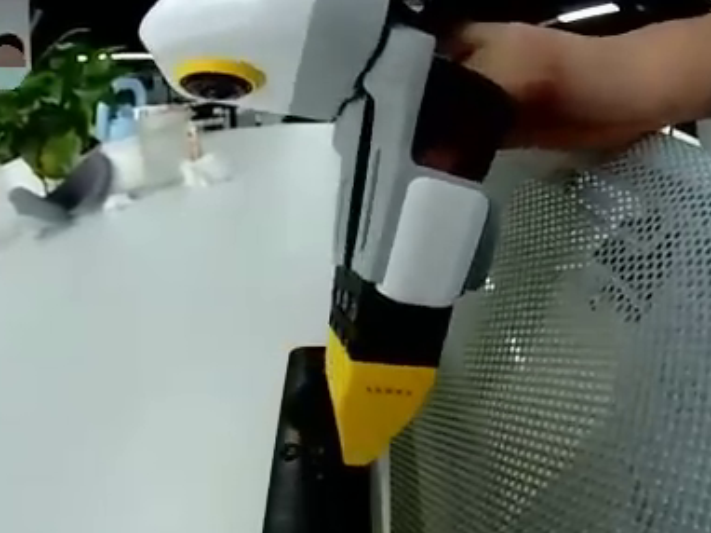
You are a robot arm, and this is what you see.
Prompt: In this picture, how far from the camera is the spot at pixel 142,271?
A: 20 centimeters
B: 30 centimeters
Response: B

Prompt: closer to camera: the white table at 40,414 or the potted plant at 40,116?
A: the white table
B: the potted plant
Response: A

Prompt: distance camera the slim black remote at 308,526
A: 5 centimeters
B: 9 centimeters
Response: B

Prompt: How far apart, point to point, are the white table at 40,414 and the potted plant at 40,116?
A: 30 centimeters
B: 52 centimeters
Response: B

